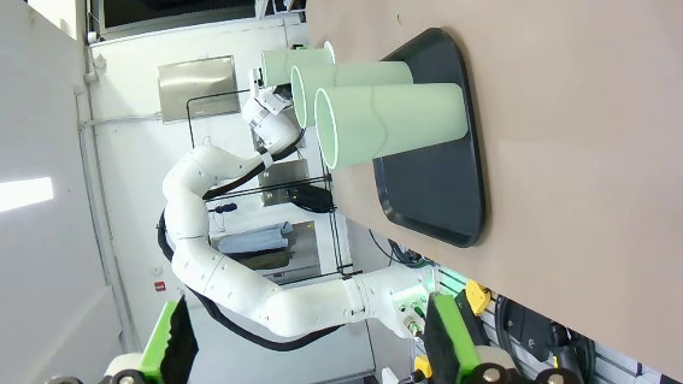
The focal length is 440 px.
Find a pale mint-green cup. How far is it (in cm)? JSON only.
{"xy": [365, 122], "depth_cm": 42.1}
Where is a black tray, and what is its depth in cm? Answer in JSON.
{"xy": [430, 185], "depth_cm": 58.3}
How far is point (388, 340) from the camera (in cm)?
402.0
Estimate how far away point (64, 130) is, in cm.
349.4
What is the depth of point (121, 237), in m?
4.228
